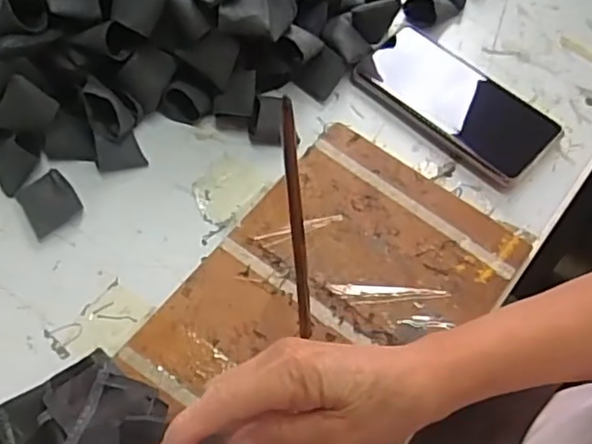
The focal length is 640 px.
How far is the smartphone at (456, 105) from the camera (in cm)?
51.9
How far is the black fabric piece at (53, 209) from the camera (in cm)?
47.2
